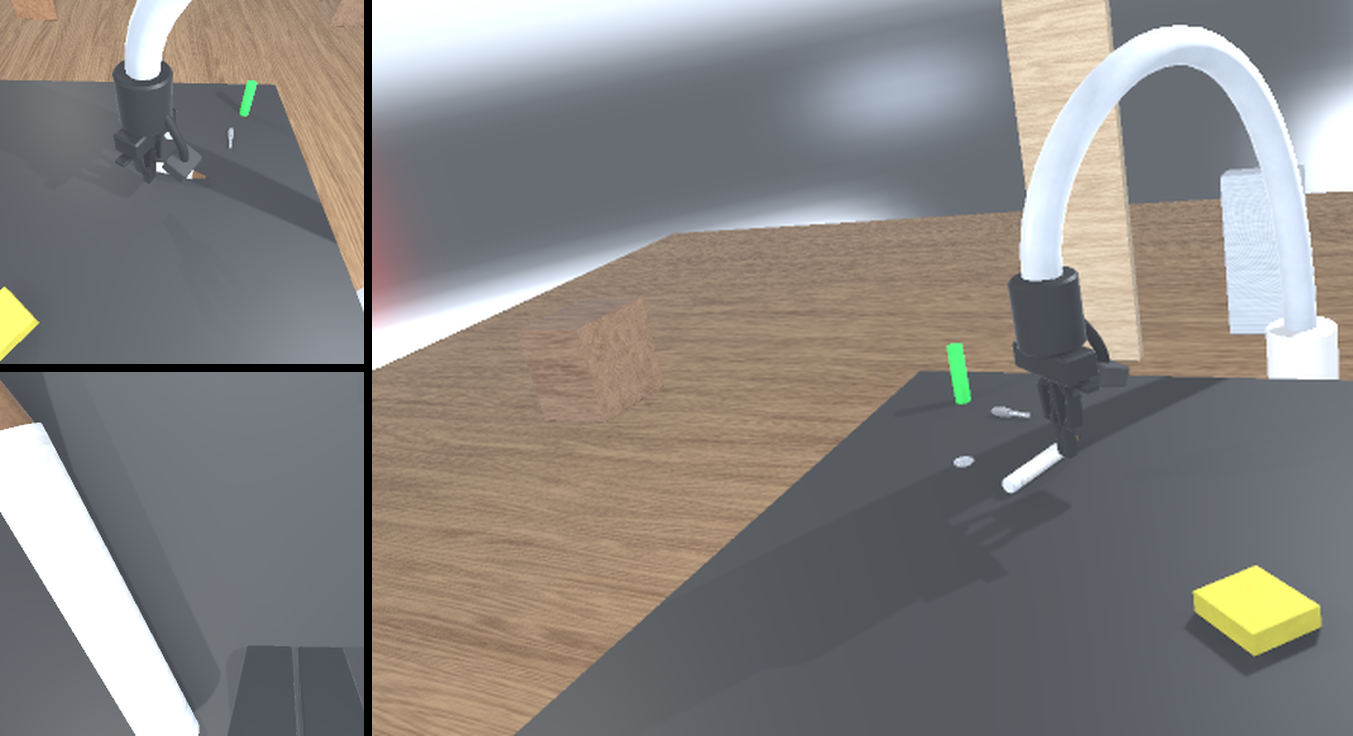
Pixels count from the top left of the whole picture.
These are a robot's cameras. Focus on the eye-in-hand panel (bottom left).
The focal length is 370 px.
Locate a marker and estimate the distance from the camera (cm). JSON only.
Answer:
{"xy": [62, 543], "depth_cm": 10.6}

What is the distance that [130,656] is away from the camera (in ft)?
0.383

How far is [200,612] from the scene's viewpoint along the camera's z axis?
0.125m

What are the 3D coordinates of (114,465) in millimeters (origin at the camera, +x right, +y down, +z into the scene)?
(-18, -25, 112)

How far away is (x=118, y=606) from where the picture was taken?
11.4 centimetres

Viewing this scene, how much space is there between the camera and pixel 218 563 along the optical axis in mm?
117

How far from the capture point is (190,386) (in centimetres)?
9.8

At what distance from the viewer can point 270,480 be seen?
0.102 m

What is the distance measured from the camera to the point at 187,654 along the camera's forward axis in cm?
13.3

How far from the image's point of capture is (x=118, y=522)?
0.389ft
